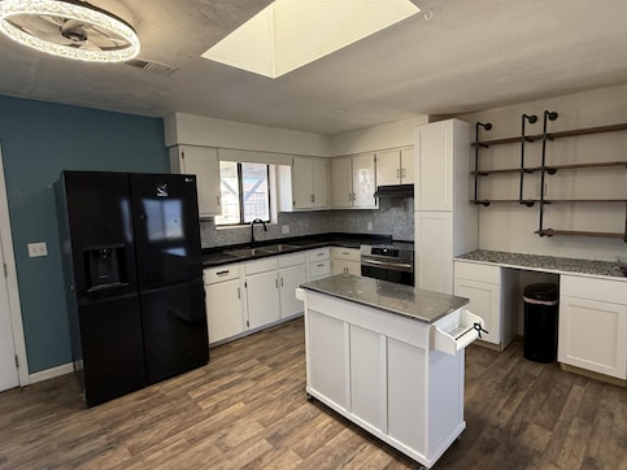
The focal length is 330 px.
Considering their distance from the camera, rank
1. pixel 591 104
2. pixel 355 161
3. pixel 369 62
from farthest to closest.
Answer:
pixel 355 161
pixel 591 104
pixel 369 62

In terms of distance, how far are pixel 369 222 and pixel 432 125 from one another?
1795mm

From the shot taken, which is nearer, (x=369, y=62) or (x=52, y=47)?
(x=52, y=47)

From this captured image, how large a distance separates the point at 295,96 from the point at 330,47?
38.6 inches

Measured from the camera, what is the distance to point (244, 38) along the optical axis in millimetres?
2305

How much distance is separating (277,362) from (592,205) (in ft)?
10.7

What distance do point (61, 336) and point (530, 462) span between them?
3856 mm

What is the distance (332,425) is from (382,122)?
128 inches

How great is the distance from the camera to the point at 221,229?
4236mm

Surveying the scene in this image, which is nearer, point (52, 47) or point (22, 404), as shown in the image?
point (52, 47)

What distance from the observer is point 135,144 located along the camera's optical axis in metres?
3.63

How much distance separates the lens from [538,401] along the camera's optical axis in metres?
2.29

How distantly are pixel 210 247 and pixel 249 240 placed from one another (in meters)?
0.51

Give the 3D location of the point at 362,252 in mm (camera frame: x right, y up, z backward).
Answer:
(640, -210, -4085)

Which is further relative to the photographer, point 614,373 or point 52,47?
point 614,373

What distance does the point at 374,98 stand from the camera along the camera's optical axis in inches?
116

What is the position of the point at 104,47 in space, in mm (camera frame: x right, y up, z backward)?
(-1059, 974, -1854)

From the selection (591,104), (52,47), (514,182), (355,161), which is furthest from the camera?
(355,161)

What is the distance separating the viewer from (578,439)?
1.89 metres

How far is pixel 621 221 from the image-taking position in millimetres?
2593

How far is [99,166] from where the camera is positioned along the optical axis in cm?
345

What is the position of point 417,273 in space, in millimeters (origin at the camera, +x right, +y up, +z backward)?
(1173, -419, -3588)

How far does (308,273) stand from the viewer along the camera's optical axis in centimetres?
433
